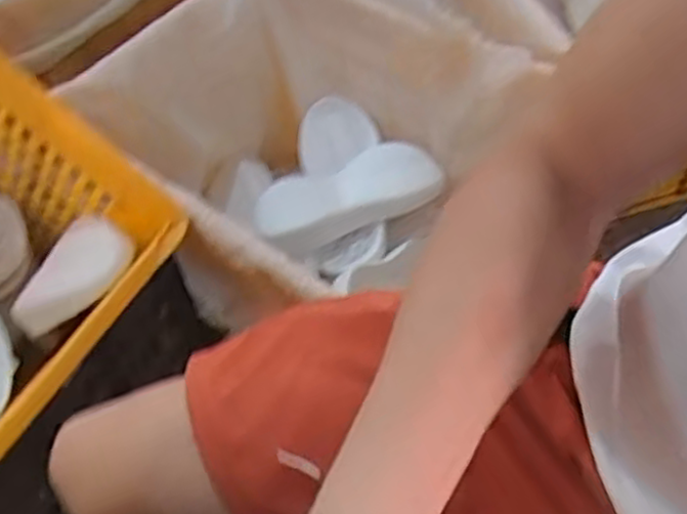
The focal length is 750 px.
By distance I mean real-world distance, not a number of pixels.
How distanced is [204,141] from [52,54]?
14.26 inches

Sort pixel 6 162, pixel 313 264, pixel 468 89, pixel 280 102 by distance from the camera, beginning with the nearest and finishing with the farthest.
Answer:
pixel 6 162 < pixel 468 89 < pixel 313 264 < pixel 280 102

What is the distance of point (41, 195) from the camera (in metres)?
0.869

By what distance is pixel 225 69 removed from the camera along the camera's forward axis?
1.214 m

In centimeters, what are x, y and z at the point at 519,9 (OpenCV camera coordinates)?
(37.5, -52.7, 159.1)

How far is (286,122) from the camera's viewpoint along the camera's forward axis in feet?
4.441

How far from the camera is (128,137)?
114.9cm

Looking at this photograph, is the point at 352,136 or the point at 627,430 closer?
the point at 627,430

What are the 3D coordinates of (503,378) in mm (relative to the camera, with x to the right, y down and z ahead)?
(74, 56, 346)

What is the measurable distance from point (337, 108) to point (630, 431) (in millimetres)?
1008

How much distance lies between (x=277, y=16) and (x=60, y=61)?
17.33 inches

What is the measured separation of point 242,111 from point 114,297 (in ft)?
2.134

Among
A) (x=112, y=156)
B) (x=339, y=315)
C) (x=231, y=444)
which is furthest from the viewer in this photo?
(x=112, y=156)

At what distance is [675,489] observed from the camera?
0.374m

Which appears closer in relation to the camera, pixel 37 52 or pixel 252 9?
pixel 252 9

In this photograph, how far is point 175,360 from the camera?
0.960 metres

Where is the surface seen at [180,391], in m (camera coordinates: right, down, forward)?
(-0.117, 0.097, 0.542)

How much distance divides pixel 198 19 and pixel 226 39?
0.057 meters

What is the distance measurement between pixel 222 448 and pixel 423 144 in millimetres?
812

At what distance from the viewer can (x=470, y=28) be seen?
971 millimetres

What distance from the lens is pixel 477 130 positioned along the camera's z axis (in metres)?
1.102

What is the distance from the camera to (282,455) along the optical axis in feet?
1.617

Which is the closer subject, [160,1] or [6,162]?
[6,162]
